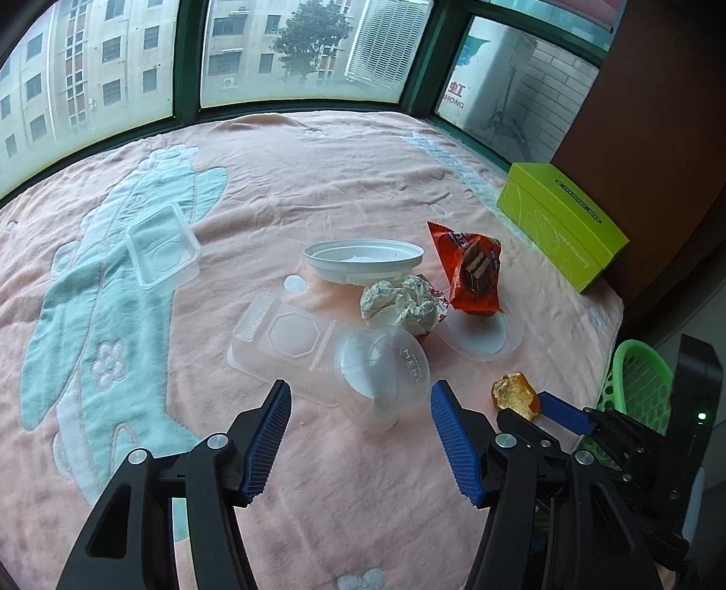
What's the camera's distance to the surface at (532, 372)? Give it in millimeters. Leave out the unit.
Answer: 232
What's the camera's distance to the surface at (435, 340)? Give it in millimeters. Leave out the unit.
Answer: 231
What's the camera's distance to the surface at (270, 254)? Give it in millimeters. Leave out the unit.
Answer: 251
What's the camera's distance to the surface at (158, 157)? Give it in millimeters. Leave out the unit.
Answer: 330
What's the camera's distance to the surface at (560, 219)? Give it in millimeters. Leave out the unit.
Answer: 339
